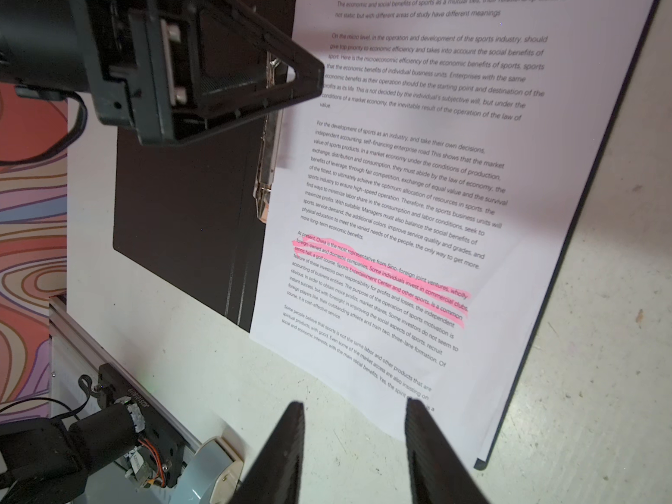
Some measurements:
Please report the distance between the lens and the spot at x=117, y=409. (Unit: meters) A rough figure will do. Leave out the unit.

0.40

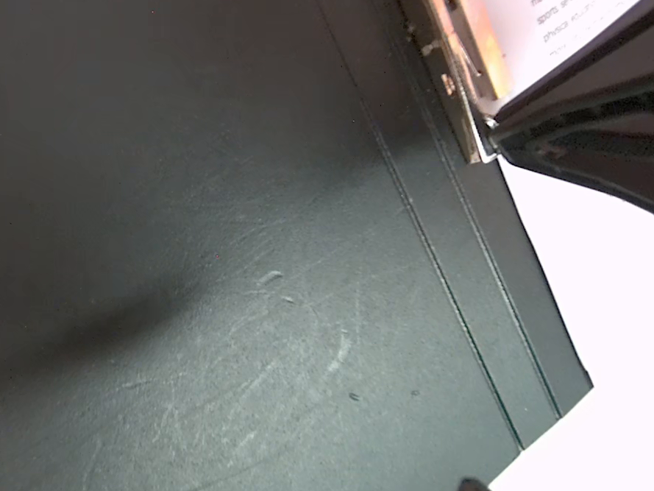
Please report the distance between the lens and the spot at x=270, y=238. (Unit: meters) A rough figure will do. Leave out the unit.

0.16

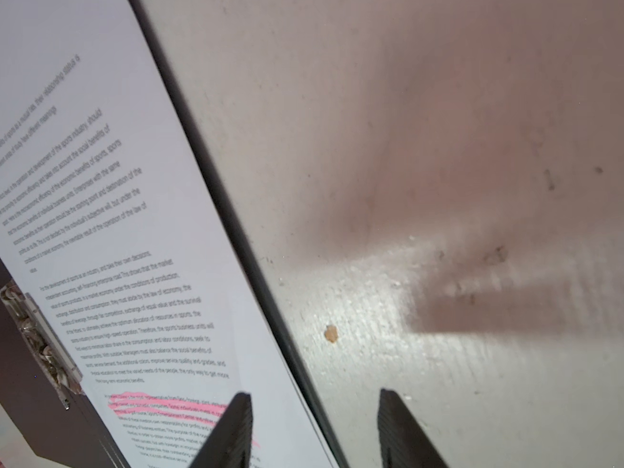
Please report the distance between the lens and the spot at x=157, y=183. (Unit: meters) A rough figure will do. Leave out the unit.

0.14

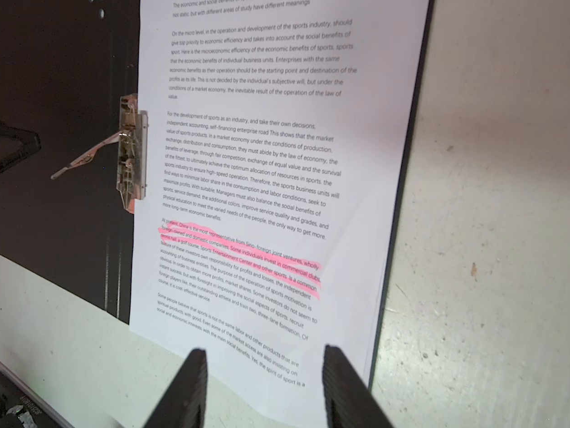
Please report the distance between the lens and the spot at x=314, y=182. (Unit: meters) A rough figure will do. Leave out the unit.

0.20

